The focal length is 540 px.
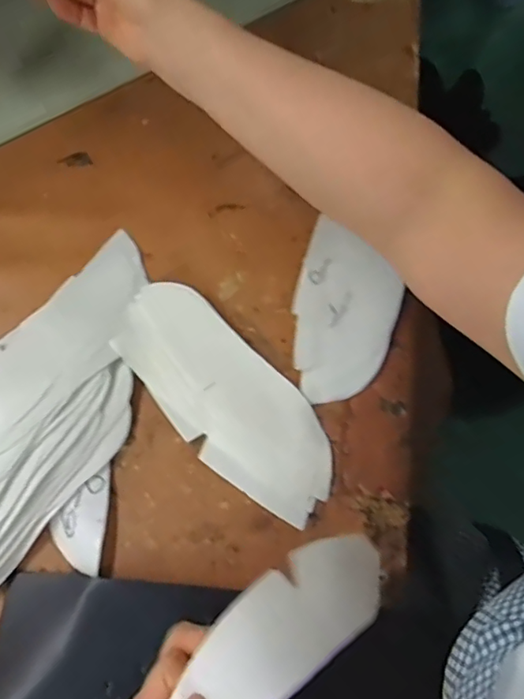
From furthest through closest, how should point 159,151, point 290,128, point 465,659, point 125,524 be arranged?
point 159,151 > point 125,524 > point 290,128 > point 465,659

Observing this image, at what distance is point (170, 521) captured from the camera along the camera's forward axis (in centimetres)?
42.8

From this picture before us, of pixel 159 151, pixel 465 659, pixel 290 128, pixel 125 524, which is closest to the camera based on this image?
pixel 465 659

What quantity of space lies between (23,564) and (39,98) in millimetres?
443

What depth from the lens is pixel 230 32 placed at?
36.8cm

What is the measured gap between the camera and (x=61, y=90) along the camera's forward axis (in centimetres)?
55.0

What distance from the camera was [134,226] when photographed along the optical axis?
504 mm

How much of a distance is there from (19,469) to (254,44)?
0.356 meters

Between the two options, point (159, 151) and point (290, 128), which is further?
point (159, 151)

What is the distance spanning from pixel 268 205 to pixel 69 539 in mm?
335

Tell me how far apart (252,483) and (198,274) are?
7.52 inches

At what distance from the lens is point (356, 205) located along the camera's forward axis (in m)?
0.393

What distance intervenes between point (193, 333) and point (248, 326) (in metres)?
0.052

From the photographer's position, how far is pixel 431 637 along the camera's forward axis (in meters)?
0.492

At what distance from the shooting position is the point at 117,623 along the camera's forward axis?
38.7cm

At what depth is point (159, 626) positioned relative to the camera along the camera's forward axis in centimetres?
38.8

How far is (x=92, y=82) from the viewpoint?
1.822 feet

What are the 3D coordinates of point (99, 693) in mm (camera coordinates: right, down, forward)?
(-113, 240, 374)

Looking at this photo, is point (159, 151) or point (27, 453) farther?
point (159, 151)

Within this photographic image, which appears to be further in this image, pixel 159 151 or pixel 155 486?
pixel 159 151

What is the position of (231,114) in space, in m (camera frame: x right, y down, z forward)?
(-0.022, -0.174, 0.396)

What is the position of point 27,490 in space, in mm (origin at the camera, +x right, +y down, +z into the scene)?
(-181, 108, 412)

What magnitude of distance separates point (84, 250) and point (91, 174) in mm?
80
